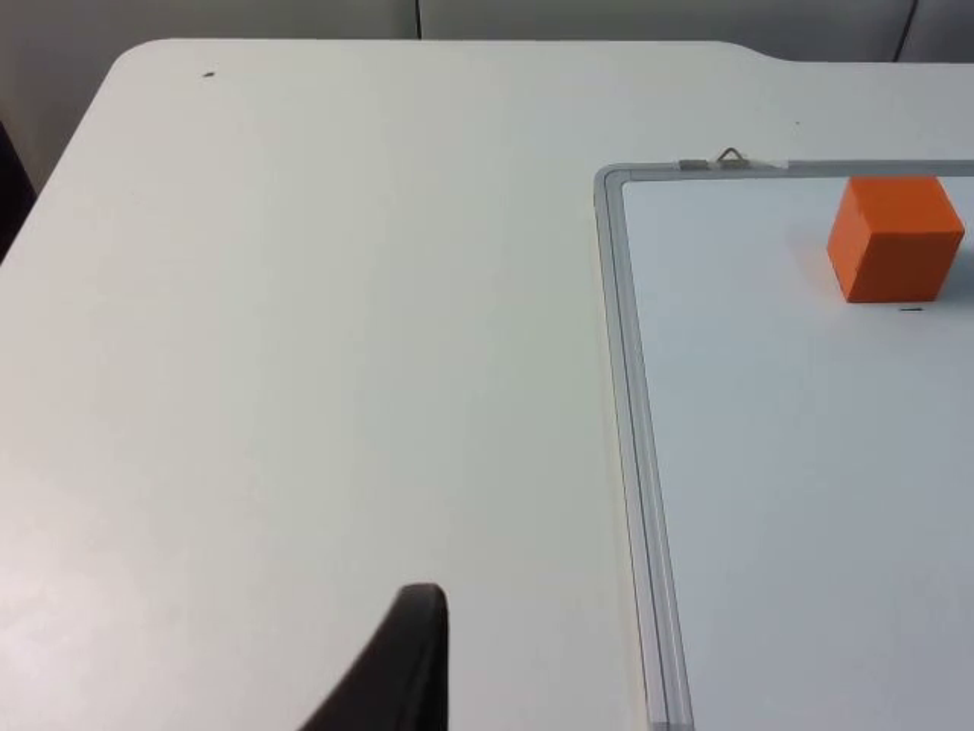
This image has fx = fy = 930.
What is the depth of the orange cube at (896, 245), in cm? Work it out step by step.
Real size ~ 6.8 cm
Opposite edges: (896, 177), (896, 300)
Apparent size = 300 - 177 = 123 px
Depth = focal length * real size / apparent size = 930 * 6.8 / 123 = 51.4 cm
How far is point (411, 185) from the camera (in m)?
0.626
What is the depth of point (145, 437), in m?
0.484
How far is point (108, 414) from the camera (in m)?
0.494
